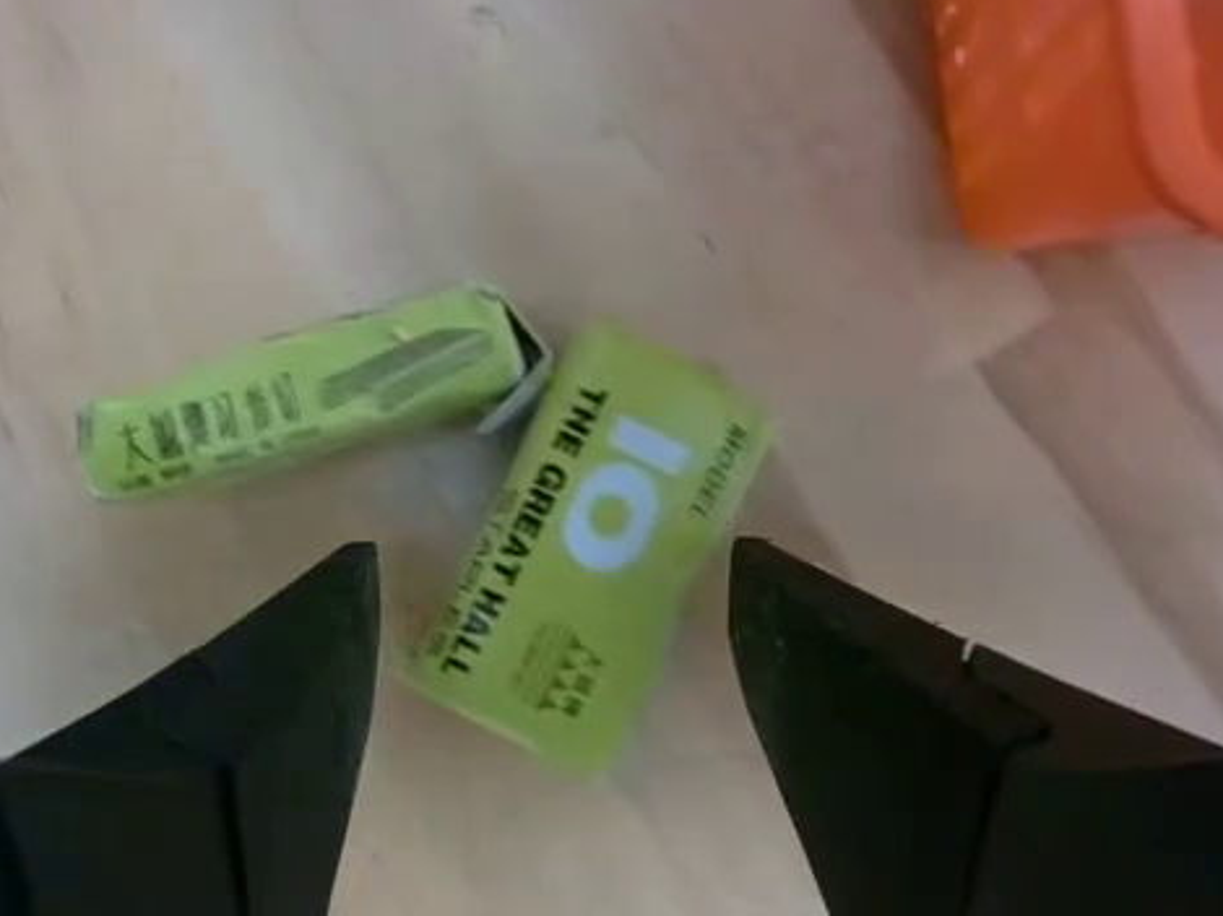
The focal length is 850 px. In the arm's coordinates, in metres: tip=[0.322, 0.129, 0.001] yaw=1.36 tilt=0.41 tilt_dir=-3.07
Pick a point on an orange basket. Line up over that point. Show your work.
Orange basket: pixel (1125, 81)
Going straight down, the gripper lands at: (578, 590)
Error right in the picture: about 0.045 m
Error up in the picture: about 0.047 m
Picture right, in the arm's axes = (cos(yaw), sin(yaw)) = (cos(1.36), sin(1.36)) = (0.209, 0.978)
Picture up, in the arm's axes = (-sin(yaw), cos(yaw)) = (-0.978, 0.209)
Move = error right * picture right + error up * picture up = 0.045 * (0.209, 0.978) + 0.047 * (-0.978, 0.209) = (-0.037, 0.054) m
New position = tip + move = (0.322, 0.129) + (-0.037, 0.054) = (0.285, 0.183) m
Distance to move = sqrt((-0.037)^2 + 0.054^2) = 0.065 m
Already lined up (within 0.02 m)? 0.065 >= 0.02, so no
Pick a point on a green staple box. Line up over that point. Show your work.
Green staple box: pixel (539, 654)
Going straight down, the gripper lands at: (578, 590)
Error right in the picture: about -0.004 m
Error up in the picture: about -0.008 m
Picture right, in the arm's axes = (cos(yaw), sin(yaw)) = (cos(1.36), sin(1.36)) = (0.209, 0.978)
Picture up, in the arm's axes = (-sin(yaw), cos(yaw)) = (-0.978, 0.209)
Move = error right * picture right + error up * picture up = -0.004 * (0.209, 0.978) + (-0.008) * (-0.978, 0.209) = (0.007, -0.006) m
New position = tip + move = (0.322, 0.129) + (0.007, -0.006) = (0.329, 0.123) m
Distance to move = sqrt(0.007^2 + (-0.006)^2) = 0.009 m
Already lined up (within 0.02 m)? 0.009 < 0.02, so yes
